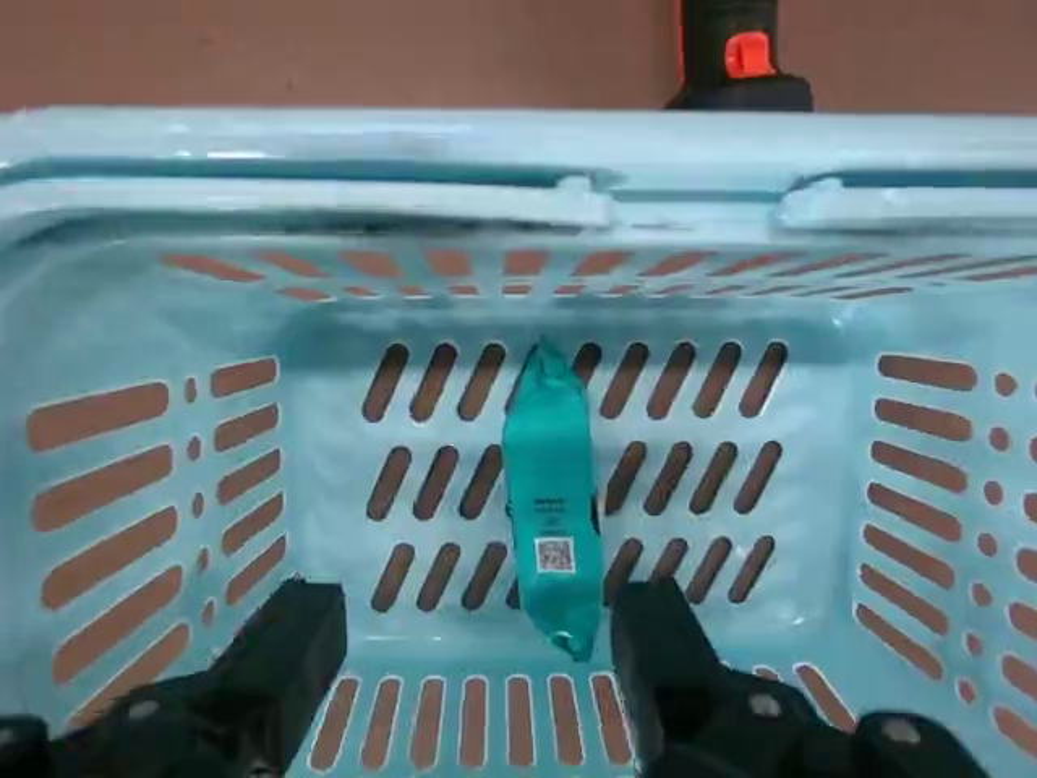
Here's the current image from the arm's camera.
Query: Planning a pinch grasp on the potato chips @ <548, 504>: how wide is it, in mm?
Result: My estimate is 35 millimeters.
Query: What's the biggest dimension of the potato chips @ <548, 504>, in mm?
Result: 130 millimeters or so.
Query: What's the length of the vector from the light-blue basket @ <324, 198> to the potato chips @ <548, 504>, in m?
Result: It comes to 0.169 meters.
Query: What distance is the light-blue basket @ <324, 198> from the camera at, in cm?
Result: That's 10.6 centimeters.
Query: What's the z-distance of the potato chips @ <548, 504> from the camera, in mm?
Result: I'd estimate 250 millimeters.
